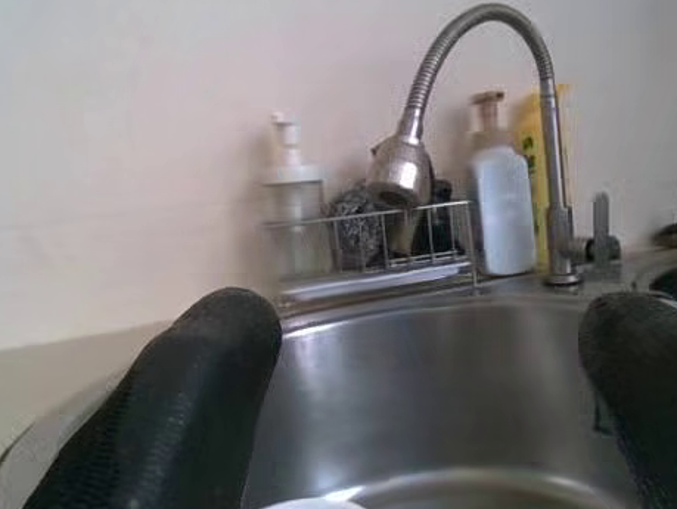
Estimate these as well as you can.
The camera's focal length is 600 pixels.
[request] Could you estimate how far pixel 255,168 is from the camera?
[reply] 594 mm
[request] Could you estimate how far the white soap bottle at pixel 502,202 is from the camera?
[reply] 582 mm
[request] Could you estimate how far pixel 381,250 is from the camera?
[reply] 568 mm
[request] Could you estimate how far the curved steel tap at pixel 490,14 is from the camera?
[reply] 467 mm
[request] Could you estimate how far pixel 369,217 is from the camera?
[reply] 556 mm
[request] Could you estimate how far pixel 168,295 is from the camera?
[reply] 594 mm
